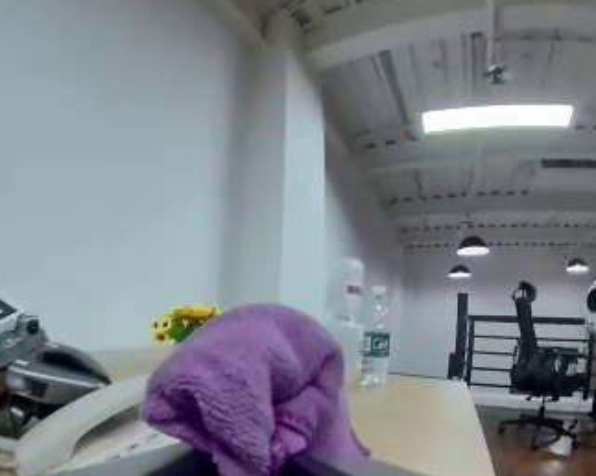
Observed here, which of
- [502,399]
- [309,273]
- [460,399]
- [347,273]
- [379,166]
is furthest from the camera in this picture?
[379,166]

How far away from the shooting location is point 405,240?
17.875 feet

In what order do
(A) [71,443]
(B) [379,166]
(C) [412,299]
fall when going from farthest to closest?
1. (C) [412,299]
2. (B) [379,166]
3. (A) [71,443]

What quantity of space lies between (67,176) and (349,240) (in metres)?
2.933

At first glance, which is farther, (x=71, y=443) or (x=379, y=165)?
(x=379, y=165)

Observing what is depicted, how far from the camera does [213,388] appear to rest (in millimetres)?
67

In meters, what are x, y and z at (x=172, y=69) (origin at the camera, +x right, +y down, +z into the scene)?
(-0.571, -0.854, 1.240)

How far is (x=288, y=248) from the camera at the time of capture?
1453mm

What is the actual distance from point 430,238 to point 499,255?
1.523 metres

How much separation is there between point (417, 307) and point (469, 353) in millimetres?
2249

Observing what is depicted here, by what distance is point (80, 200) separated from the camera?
0.790 m

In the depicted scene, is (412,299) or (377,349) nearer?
(377,349)

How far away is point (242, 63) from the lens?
177.1 cm

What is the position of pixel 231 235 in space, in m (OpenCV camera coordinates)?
(-0.345, -0.021, 1.449)

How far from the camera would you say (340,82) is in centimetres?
278.5

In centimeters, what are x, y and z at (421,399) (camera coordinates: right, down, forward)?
(25.7, 30.3, 47.5)

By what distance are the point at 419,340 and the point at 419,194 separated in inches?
104.70

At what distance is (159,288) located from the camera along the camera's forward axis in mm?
1018

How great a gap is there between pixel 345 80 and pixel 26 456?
3.243 meters

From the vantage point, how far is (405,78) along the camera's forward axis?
8.825ft

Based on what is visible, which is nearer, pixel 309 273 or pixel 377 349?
pixel 377 349

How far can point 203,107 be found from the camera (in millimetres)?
1389
